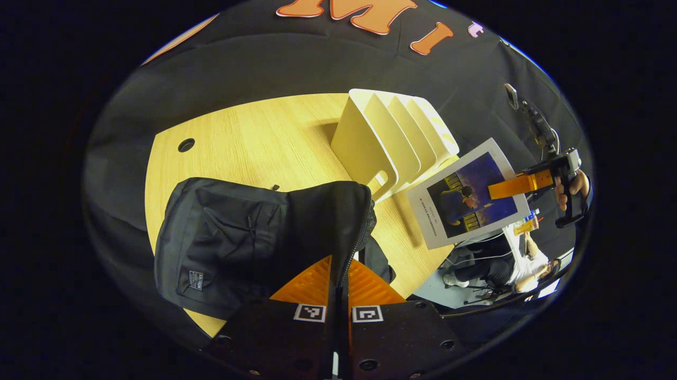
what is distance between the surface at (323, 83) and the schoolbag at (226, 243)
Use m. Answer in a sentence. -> The distance from the surface at (323, 83) to the schoolbag at (226, 243) is 0.657 meters.
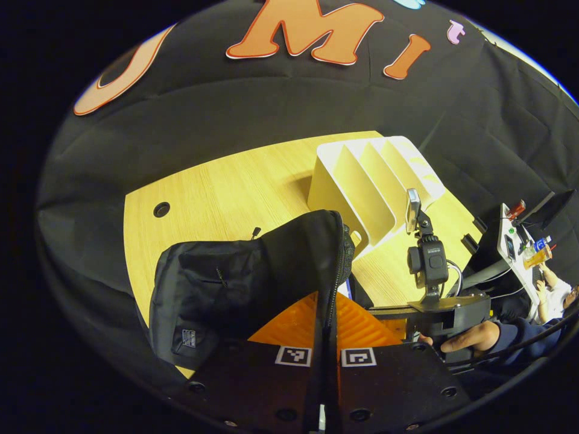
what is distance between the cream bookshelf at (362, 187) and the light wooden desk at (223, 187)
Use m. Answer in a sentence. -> The distance from the cream bookshelf at (362, 187) to the light wooden desk at (223, 187) is 0.381 meters.
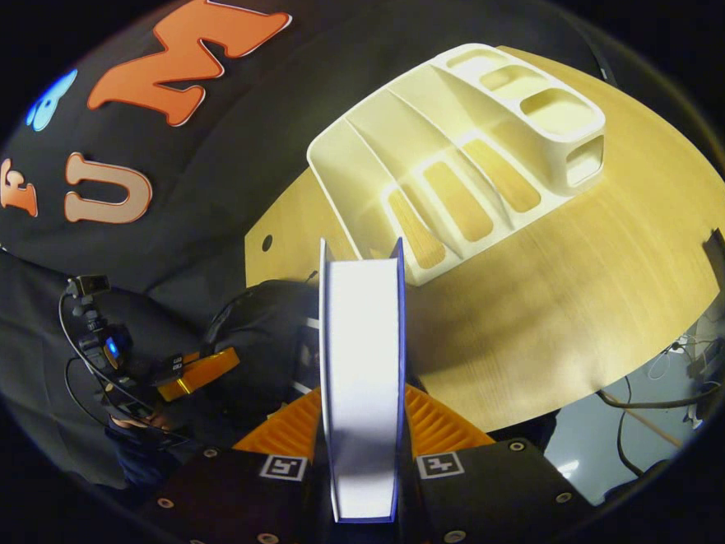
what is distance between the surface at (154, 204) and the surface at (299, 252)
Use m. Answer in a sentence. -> The distance from the surface at (154, 204) to the surface at (299, 252) is 0.474 meters.
